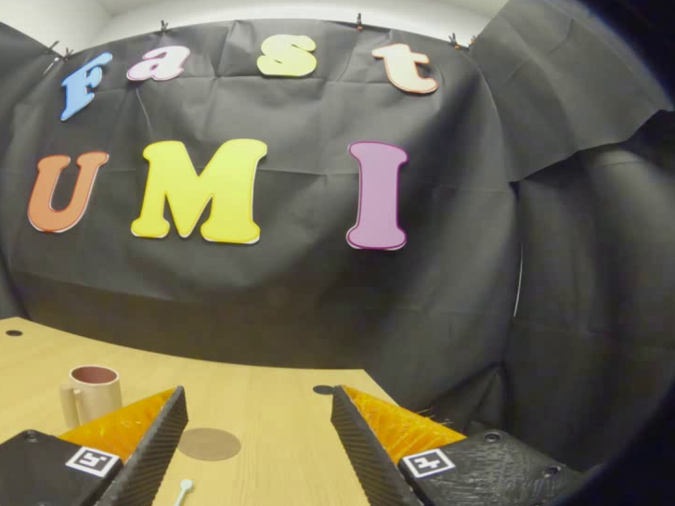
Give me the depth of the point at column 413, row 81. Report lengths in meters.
I'd say 0.839 meters.
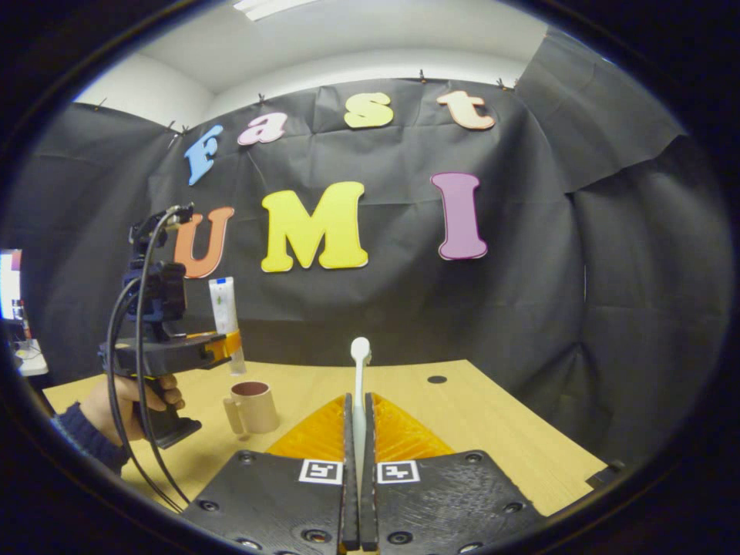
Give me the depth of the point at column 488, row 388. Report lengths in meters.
I'd say 0.509 meters.
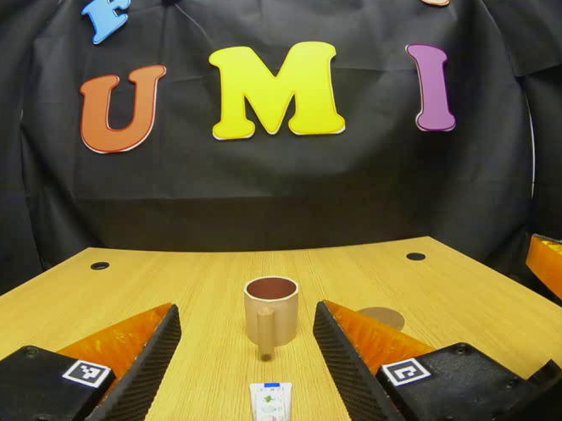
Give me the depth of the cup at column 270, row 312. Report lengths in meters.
I'd say 0.281 meters.
